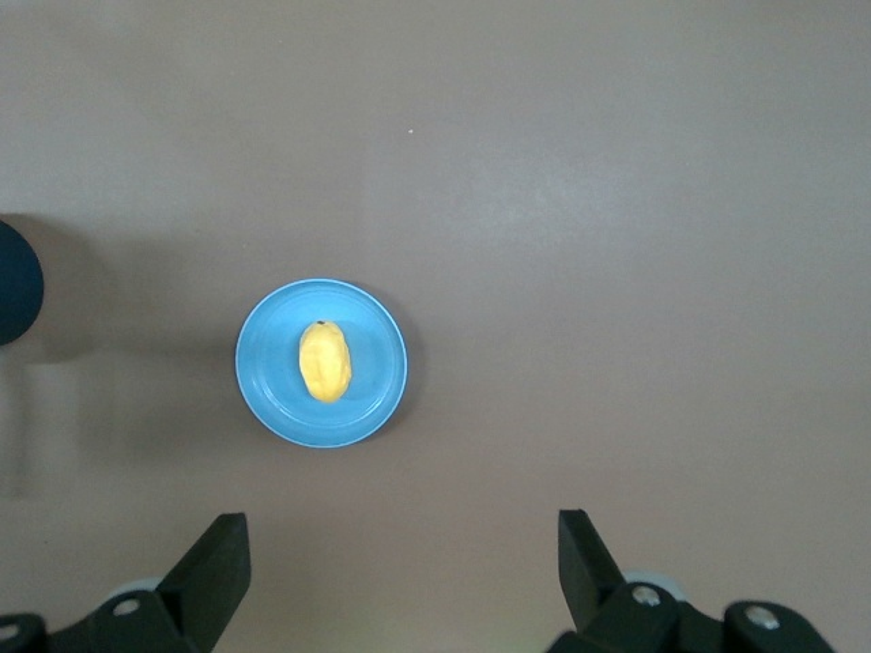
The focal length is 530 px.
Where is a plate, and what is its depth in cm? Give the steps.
Location: (276, 395)
Opposite edges: (236, 363), (406, 363)
Size in pixels = 406 - 236 = 170 px
Actual size ~ 19.6 cm
Depth = focal length * actual size / size in pixels = 530 * 19.6 / 170 = 61.1 cm
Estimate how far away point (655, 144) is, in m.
0.58
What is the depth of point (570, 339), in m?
0.61
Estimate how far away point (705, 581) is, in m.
0.65
